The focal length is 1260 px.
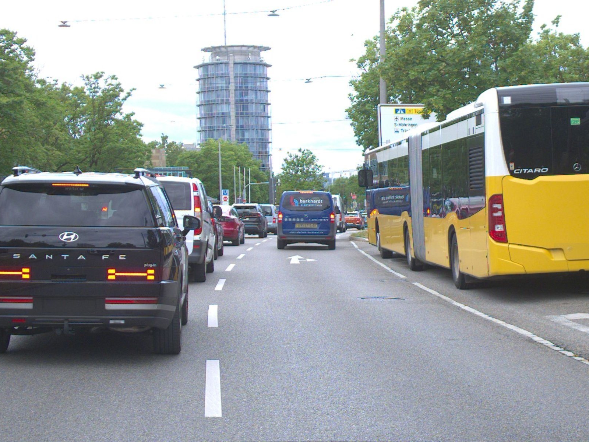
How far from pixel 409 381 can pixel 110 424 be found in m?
3.05

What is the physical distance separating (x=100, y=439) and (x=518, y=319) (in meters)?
8.75

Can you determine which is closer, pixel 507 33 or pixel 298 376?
pixel 298 376

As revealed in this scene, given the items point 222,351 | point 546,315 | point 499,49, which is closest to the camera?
point 222,351

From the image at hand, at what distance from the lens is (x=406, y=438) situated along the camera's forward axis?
8.20 meters

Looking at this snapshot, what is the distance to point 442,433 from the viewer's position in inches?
332

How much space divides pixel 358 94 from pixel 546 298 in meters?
31.4

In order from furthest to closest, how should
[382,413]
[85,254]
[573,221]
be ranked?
1. [573,221]
2. [85,254]
3. [382,413]

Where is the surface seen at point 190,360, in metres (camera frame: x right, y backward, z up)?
(-0.97, -11.69, -1.28)

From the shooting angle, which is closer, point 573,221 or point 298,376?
point 298,376

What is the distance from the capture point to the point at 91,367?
442 inches

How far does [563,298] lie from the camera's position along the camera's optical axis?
18162mm

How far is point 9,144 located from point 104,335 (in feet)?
228

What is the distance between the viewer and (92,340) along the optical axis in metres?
11.6

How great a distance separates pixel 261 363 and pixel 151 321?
4.68ft

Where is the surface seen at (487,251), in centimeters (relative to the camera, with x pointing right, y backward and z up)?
(289, -1887, -45)

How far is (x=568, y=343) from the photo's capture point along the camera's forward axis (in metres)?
13.3

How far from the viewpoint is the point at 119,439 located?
8034 millimetres

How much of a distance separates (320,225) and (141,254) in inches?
1138

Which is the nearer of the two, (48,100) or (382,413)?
(382,413)

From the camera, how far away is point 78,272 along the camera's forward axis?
34.9 feet

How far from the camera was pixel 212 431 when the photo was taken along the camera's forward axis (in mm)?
8378

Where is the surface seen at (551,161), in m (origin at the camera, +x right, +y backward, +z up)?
(3.59, -17.60, 0.82)
